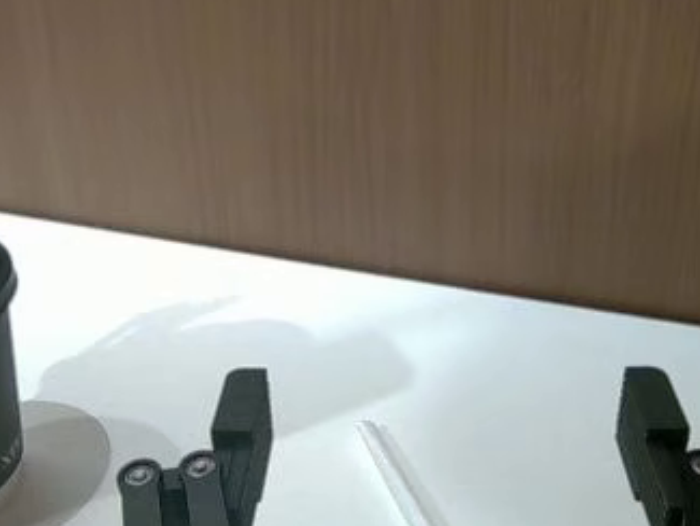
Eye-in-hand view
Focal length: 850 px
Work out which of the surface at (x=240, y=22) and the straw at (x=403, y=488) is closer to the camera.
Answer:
The straw at (x=403, y=488), by the look of it.
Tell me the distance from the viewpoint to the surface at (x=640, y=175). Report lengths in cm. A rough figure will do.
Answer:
I'd estimate 41 centimetres.
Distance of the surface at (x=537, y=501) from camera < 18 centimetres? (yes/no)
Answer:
no
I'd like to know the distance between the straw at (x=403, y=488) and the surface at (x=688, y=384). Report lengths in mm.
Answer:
Somewhere around 147 millimetres.
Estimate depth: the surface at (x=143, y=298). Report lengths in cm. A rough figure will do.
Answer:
About 48 centimetres from the camera.
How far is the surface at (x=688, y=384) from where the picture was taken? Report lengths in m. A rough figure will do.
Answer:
0.39 metres.
